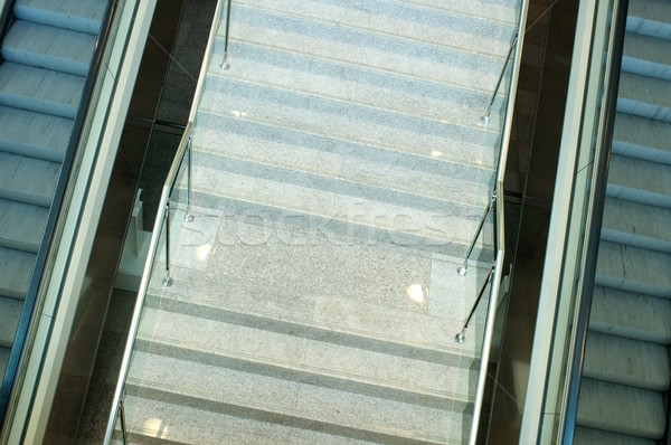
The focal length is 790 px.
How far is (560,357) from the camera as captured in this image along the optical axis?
190 inches

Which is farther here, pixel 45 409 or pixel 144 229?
pixel 144 229

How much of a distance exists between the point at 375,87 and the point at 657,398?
311 centimetres

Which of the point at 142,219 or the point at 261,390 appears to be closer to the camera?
the point at 261,390

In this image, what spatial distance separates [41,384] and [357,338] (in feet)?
7.06

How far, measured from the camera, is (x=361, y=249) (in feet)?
19.2

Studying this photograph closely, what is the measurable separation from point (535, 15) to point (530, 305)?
3114 millimetres

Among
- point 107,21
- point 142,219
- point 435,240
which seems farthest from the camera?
point 142,219

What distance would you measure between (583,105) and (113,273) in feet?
12.4

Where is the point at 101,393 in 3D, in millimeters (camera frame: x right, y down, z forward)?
(-2048, 1491, 6883)

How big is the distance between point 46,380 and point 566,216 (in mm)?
3689

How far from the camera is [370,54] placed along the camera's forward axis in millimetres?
6434

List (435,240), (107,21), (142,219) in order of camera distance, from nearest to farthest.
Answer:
(107,21)
(435,240)
(142,219)

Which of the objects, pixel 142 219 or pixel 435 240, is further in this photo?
pixel 142 219

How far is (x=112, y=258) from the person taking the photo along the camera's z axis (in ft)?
20.2

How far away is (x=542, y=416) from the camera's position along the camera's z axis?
4.97 meters

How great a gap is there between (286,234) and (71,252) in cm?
157

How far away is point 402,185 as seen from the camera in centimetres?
602

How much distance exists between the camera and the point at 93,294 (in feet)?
19.1

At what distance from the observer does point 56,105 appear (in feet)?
18.8

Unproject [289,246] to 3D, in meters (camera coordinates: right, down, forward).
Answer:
(-0.34, 0.18, 5.81)

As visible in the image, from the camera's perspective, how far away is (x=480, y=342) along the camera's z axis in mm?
5059

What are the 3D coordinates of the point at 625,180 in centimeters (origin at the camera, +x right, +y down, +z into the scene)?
(211, -31, 573)
